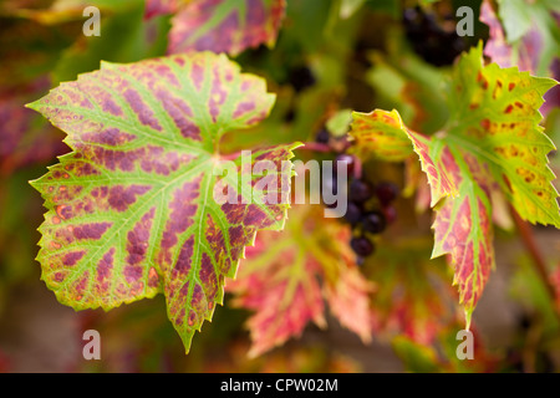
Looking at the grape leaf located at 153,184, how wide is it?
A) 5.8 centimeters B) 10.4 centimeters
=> B
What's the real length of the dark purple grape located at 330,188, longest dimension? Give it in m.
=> 0.014 meters.
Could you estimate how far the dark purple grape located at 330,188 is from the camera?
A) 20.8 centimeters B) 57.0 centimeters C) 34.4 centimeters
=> C
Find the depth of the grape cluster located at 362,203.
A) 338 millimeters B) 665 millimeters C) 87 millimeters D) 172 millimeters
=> A
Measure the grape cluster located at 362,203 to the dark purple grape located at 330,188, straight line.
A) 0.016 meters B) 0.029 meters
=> A
